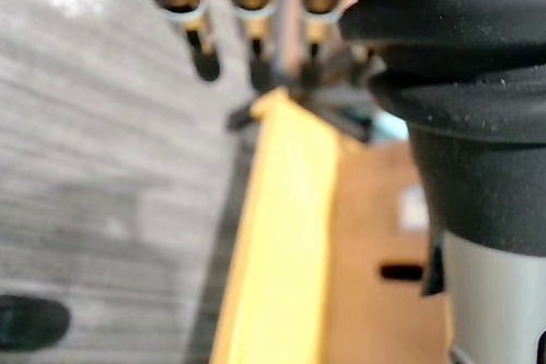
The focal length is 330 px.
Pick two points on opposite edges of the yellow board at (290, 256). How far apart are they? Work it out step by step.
Real size: about 15.6 cm
Opposite edges: (235, 247), (328, 263)
Apparent size = sqrt((328 - 235)^2 + (263 - 247)^2) = 94 px
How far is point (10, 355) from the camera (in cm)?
42.7
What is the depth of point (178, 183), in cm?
61.6
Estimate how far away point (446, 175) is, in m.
0.062
